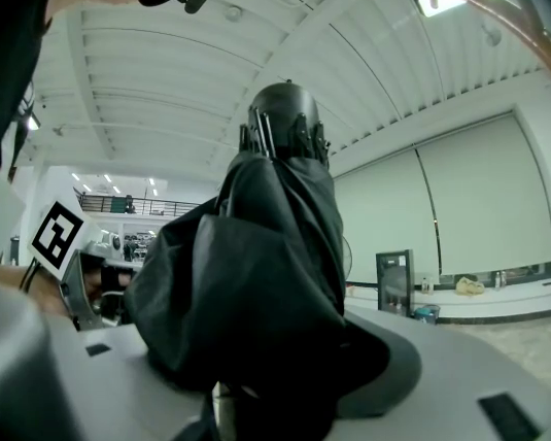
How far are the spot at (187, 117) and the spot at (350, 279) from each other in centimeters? ~375 cm.
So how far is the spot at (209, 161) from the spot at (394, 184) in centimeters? ~337 cm.
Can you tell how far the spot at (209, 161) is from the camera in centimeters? ~288 cm.
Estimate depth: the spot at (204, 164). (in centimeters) ~294 cm.
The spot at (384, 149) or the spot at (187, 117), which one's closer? The spot at (187, 117).
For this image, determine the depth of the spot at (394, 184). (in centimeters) ~211 cm.
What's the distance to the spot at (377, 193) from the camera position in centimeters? ~236 cm.
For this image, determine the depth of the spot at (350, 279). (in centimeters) ~265 cm.
